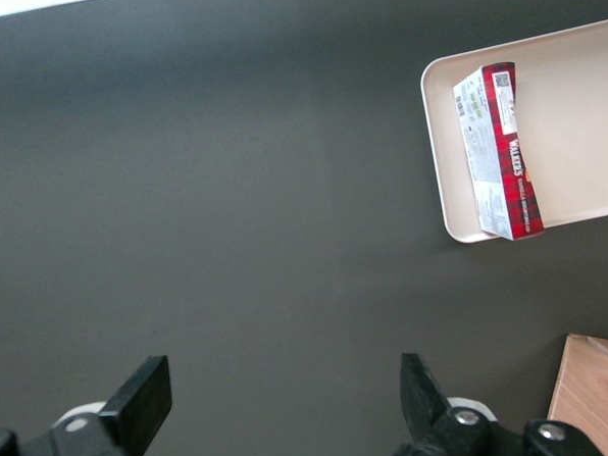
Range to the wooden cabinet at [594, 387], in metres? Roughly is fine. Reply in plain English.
The depth of the wooden cabinet at [594, 387] is 0.51 metres.

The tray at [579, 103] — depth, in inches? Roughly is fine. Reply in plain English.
The tray at [579, 103] appears at a camera distance of 22 inches.

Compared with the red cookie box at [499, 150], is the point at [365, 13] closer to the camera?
No.

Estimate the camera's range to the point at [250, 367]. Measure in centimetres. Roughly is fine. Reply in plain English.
The point at [250, 367] sits 62 centimetres from the camera.

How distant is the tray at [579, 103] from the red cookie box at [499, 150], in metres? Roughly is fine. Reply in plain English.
Taking depth into account, the red cookie box at [499, 150] and the tray at [579, 103] are 0.20 metres apart.

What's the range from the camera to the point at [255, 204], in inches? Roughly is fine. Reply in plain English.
From where the picture was taken, the point at [255, 204] is about 23 inches away.

